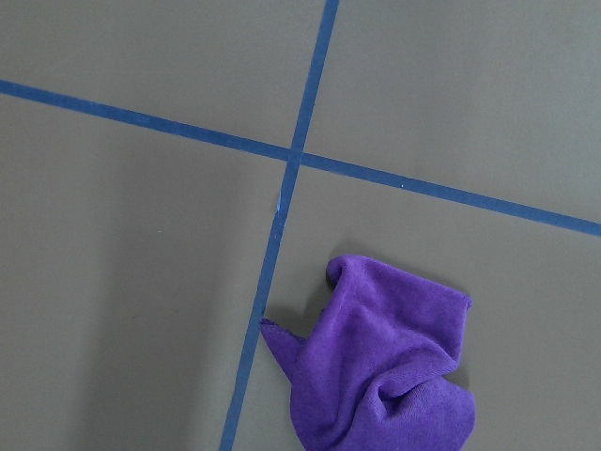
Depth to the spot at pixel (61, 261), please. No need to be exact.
approximately 33 centimetres
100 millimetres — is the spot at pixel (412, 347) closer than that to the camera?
no
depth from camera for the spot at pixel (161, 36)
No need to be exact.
approximately 33 centimetres
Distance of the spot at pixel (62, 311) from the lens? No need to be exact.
approximately 34 centimetres
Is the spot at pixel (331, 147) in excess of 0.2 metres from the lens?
yes
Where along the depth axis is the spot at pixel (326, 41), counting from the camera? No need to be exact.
approximately 34 centimetres
